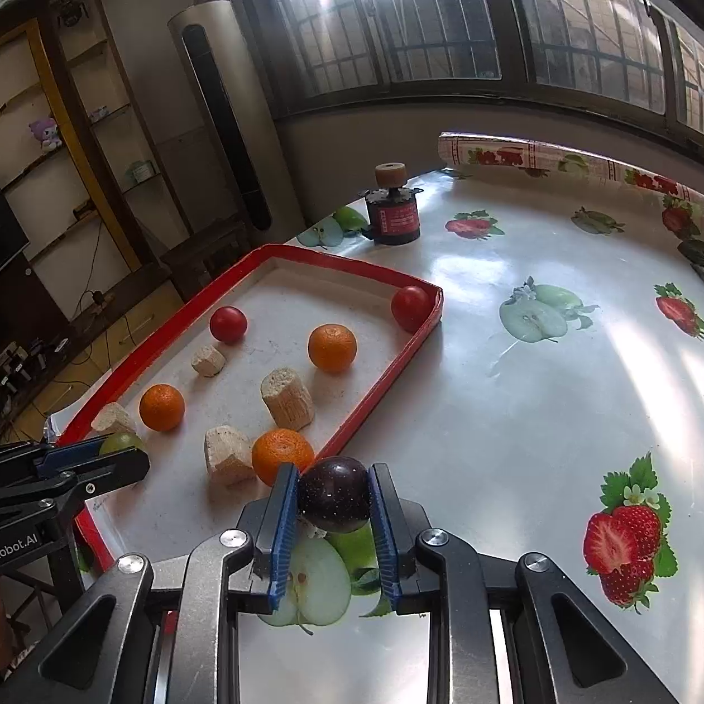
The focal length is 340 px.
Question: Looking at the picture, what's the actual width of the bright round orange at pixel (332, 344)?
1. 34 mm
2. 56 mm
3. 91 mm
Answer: 1

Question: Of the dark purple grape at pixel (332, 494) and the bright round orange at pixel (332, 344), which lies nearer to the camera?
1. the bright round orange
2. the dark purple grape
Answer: 2

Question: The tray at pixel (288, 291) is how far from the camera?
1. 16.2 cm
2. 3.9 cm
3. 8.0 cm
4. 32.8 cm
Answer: 4

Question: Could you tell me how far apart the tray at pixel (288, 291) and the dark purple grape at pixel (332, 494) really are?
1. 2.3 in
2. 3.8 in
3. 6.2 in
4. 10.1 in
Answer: 4

